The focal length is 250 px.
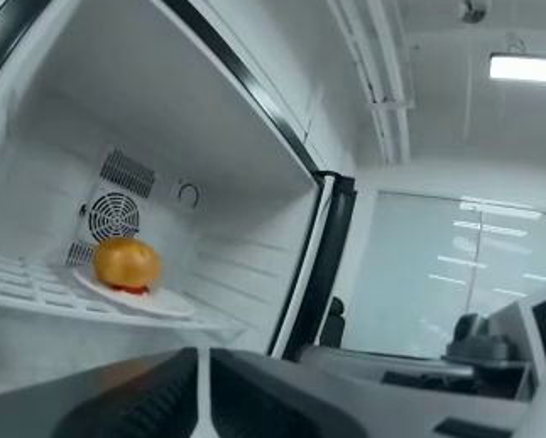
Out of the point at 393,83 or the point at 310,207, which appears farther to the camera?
the point at 393,83

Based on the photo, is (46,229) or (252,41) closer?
(46,229)

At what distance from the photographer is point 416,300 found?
2.585 meters

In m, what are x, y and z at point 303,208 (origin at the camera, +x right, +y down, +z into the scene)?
(0.046, -0.015, 0.393)

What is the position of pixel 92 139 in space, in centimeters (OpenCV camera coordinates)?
(-23.9, -11.3, 28.0)

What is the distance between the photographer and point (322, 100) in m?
1.996

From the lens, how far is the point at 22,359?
208 mm

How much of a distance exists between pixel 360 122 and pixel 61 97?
300.1cm

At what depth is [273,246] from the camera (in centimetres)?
39.2

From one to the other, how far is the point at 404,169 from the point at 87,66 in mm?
3241

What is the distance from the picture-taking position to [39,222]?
23.2 centimetres

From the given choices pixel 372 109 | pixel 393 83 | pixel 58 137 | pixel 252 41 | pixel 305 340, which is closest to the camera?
pixel 58 137

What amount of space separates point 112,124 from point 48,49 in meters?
0.192

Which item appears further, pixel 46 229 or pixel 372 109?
pixel 372 109

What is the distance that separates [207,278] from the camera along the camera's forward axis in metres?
0.424

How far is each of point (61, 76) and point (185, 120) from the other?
159 mm

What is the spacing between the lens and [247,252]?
0.407 meters

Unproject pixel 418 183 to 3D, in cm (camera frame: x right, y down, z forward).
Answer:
(164.7, -39.5, 282.1)

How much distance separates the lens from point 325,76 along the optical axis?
6.614 ft

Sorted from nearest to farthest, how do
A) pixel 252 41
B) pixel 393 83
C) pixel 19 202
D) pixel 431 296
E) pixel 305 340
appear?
pixel 19 202 → pixel 305 340 → pixel 252 41 → pixel 393 83 → pixel 431 296

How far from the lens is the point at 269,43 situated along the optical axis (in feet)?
4.398

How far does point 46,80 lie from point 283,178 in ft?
1.134

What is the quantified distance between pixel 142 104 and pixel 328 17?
2275mm
